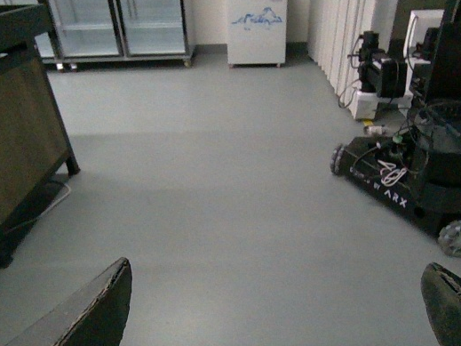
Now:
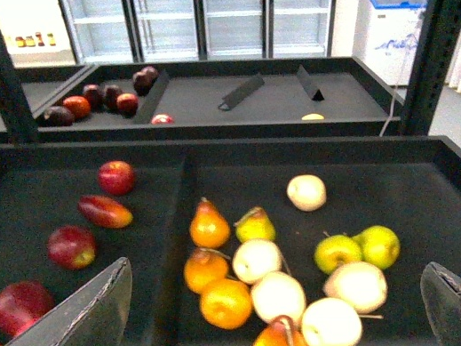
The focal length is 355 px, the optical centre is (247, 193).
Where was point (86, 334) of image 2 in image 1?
on the gripper
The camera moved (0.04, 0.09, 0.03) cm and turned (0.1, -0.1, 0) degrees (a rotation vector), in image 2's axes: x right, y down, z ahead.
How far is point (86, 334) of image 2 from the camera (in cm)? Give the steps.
Same point in image 1: it moves with the camera, so can't triangulate
Estimated depth ≈ 7.6 cm
